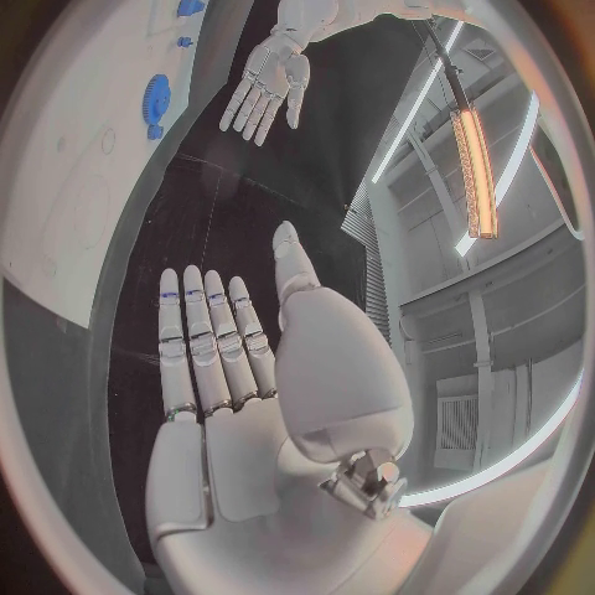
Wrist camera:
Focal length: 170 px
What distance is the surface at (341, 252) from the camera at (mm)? around 1131 millimeters
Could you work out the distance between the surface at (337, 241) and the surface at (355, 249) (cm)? around 17.7 centimeters
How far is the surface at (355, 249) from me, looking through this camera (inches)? around 47.8 inches
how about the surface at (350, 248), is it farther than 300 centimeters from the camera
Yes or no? no
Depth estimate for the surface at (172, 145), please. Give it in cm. around 26.5 centimeters
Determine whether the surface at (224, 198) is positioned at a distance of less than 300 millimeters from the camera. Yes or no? no
